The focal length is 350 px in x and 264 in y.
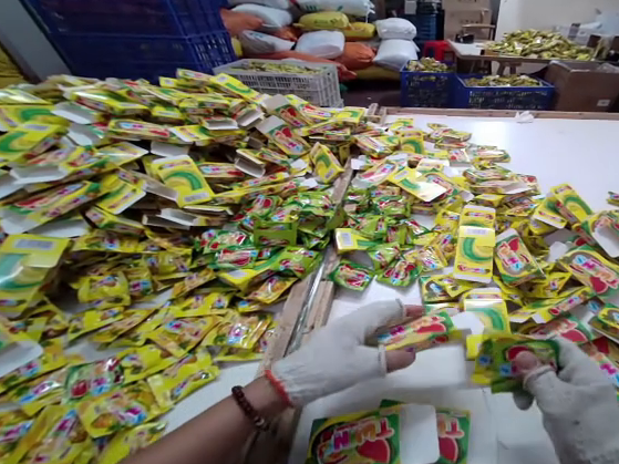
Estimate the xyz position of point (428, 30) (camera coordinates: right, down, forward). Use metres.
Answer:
(1.365, -3.258, 3.702)

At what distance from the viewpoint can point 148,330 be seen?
0.547m

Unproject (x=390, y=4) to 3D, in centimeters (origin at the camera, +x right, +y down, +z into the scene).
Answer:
(94.3, -382.0, 394.8)

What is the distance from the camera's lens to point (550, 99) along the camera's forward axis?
6.891ft

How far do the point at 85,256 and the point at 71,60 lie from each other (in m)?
2.421

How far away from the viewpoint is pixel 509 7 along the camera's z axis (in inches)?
129.84

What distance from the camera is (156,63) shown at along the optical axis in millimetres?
2188

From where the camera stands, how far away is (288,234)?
22.48 inches

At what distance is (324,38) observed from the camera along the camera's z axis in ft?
10.399

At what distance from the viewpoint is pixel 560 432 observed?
0.761 ft

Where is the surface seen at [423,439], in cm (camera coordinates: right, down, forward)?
(10.6, 25.0, 32.9)

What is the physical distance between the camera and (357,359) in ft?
1.037

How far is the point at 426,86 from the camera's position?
2722mm
